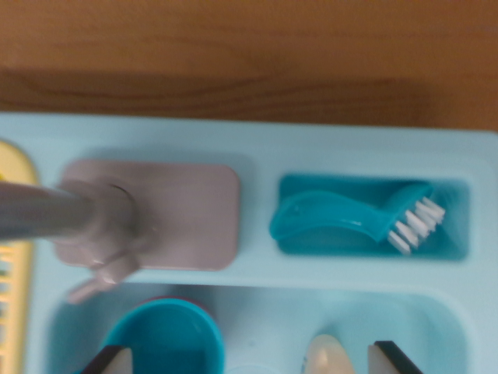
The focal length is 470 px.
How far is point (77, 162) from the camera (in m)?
0.22
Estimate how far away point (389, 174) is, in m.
0.23
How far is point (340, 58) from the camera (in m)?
0.34
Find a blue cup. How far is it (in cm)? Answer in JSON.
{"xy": [172, 336], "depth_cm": 26.8}
